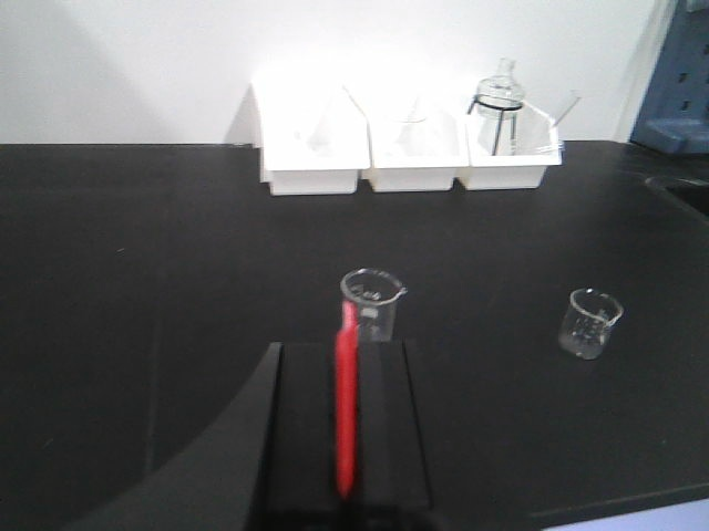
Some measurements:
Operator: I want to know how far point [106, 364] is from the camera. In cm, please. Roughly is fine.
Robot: 51 cm
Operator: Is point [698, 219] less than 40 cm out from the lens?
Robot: No
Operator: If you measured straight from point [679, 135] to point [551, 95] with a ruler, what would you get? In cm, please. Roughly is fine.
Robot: 26 cm
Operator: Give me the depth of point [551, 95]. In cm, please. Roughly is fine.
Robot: 108 cm
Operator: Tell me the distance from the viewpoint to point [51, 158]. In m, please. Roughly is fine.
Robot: 0.86 m
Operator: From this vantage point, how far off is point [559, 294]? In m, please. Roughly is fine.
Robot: 0.66 m
